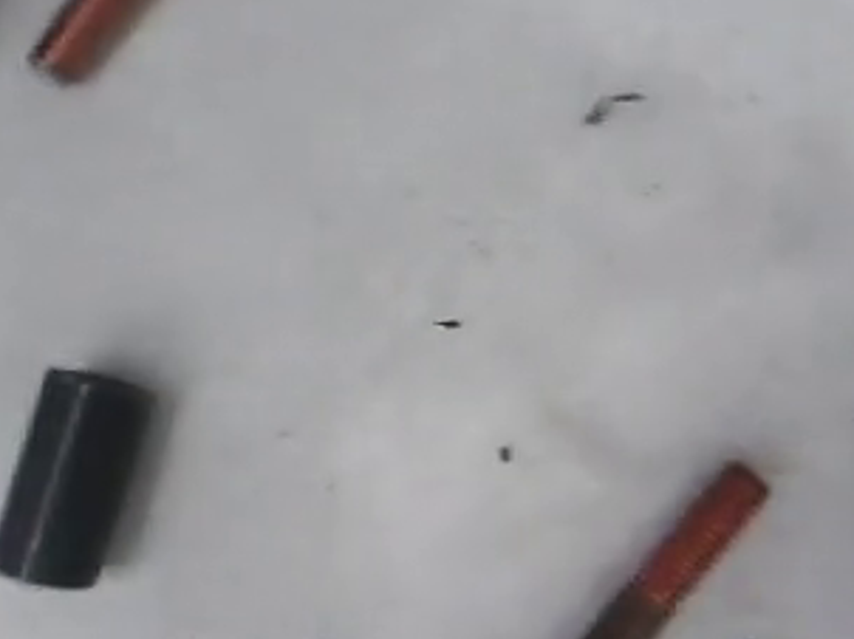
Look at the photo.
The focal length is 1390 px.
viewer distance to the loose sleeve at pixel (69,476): 21.9 centimetres
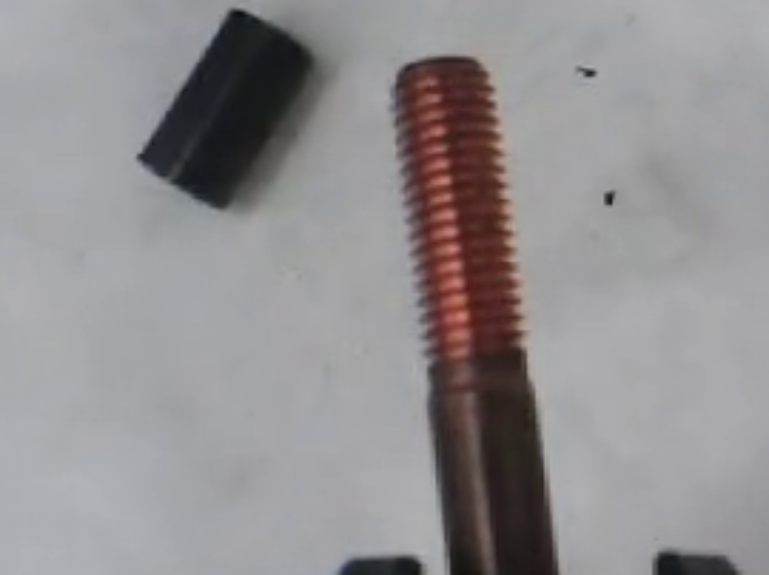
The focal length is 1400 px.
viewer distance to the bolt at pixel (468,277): 11.8 centimetres
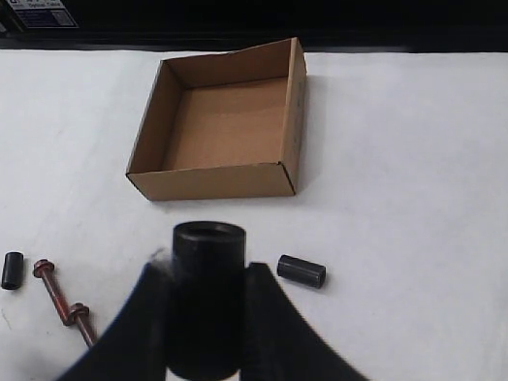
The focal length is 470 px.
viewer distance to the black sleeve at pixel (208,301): 10.5 centimetres
